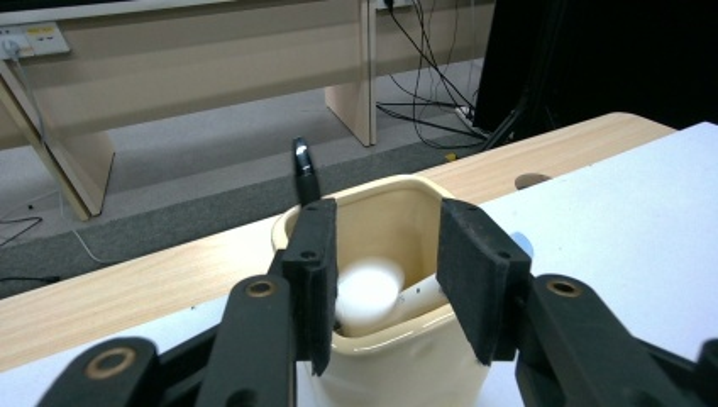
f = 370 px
[INFO] the cream cup @ <398, 356> distance from lens: 119 millimetres
[INFO] point <690, 172> distance from lens: 369 millimetres
[INFO] point <627, 89> distance from lens: 1041 millimetres
[INFO] point <502, 212> distance from lens: 335 millimetres
[INFO] point <122, 141> distance from lens: 1971 millimetres
[INFO] point <602, 85> distance from lens: 1108 millimetres
